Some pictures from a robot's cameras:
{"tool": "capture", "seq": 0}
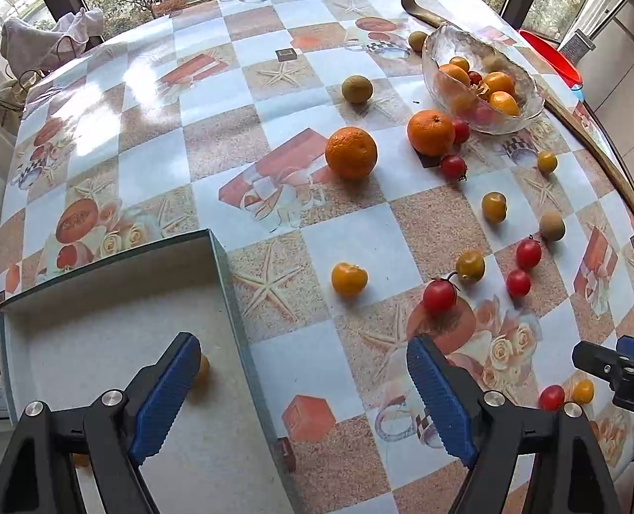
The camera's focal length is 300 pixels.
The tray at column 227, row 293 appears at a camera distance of 0.167 m.
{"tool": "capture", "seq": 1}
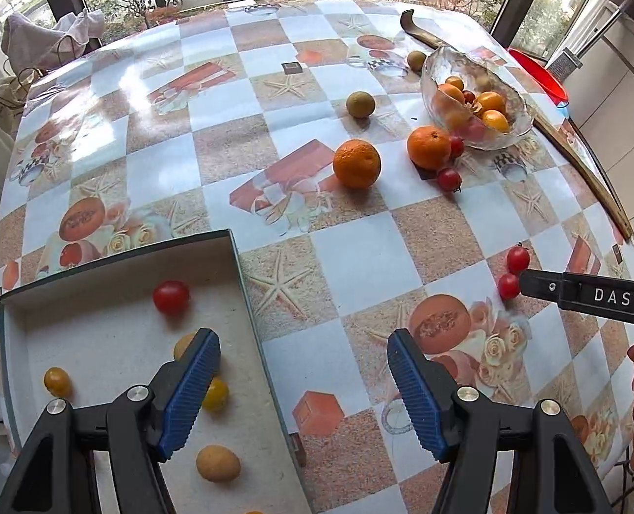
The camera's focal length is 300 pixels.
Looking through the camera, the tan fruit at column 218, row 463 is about 0.135 m away.
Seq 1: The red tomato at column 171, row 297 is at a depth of 0.171 m.
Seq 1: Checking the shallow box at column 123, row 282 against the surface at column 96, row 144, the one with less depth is the shallow box at column 123, row 282.
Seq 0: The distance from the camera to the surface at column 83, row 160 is 0.220 m.
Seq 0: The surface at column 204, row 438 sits 0.155 m from the camera.
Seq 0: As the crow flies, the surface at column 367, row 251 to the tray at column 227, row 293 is 0.095 m.
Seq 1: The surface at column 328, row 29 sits 0.319 m from the camera.
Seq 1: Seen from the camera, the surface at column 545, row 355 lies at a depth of 0.197 m.
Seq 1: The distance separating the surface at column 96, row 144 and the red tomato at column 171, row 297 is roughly 0.197 m.
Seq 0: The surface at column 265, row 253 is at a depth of 0.197 m.
